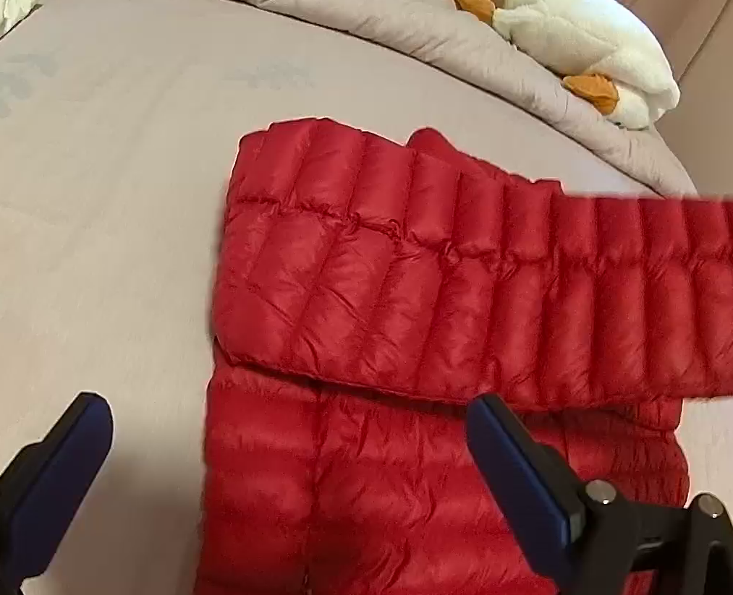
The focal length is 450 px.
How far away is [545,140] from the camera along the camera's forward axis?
0.649 meters

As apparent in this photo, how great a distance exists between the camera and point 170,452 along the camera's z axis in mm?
195

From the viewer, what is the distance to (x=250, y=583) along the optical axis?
0.537 feet

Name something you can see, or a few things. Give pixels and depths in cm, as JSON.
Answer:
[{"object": "white plush goose", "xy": [582, 39], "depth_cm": 67.2}]

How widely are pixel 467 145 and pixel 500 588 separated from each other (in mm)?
465

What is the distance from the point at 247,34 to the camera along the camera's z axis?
1.577 feet

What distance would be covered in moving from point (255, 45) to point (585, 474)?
551 mm

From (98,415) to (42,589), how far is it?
0.134 m

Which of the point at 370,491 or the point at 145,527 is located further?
the point at 370,491

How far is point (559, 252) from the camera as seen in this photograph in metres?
0.260

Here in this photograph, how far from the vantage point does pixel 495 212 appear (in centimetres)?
27.5

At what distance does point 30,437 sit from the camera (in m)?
0.164

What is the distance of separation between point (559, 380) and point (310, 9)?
0.593m

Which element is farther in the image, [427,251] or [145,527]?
[427,251]

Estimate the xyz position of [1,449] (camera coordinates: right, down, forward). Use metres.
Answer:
(-0.172, 0.078, 0.153)

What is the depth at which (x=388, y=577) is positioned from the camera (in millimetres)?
187

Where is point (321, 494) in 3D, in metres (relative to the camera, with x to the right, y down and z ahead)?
(-0.019, 0.095, 0.200)

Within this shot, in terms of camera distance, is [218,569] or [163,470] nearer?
[218,569]
